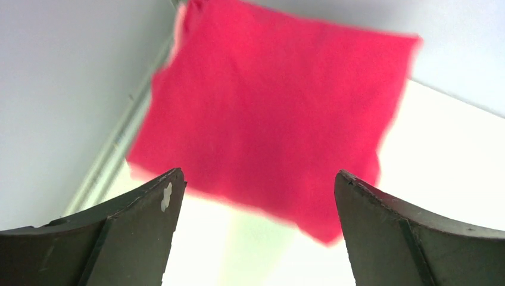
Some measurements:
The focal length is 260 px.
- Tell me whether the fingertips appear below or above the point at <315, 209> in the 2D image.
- above
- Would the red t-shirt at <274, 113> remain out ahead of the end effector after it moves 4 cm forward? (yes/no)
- yes
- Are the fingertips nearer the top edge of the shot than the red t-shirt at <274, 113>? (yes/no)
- no
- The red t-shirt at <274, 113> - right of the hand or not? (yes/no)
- yes
